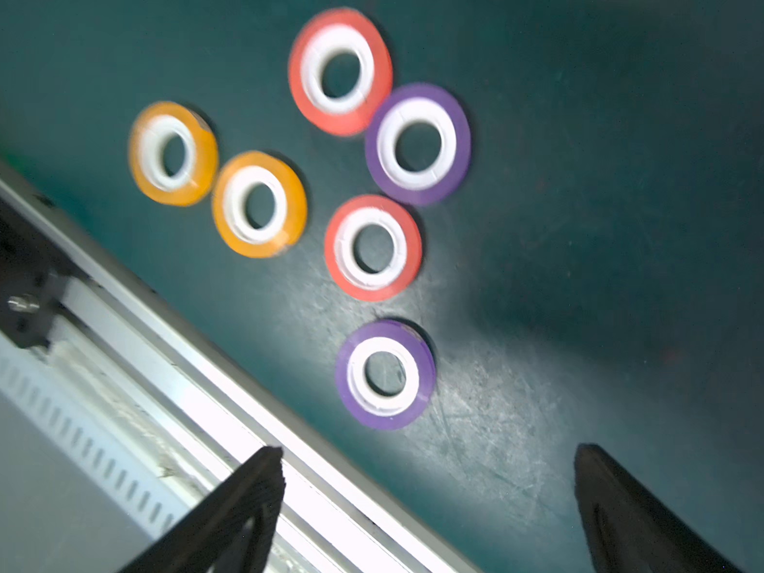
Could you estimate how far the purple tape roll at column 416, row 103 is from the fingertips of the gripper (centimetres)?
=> 15.6 centimeters
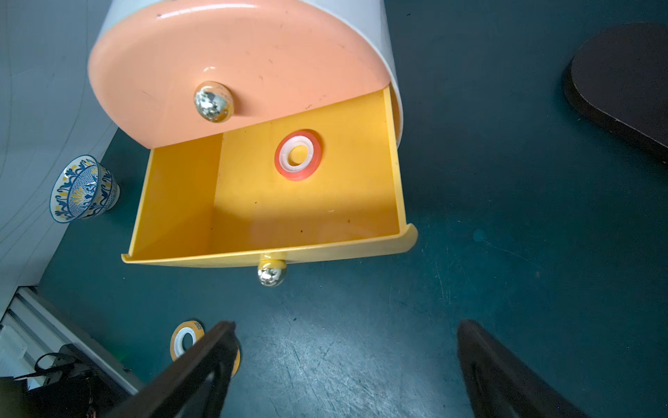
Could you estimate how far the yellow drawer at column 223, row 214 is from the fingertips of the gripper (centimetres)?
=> 22.2 centimeters
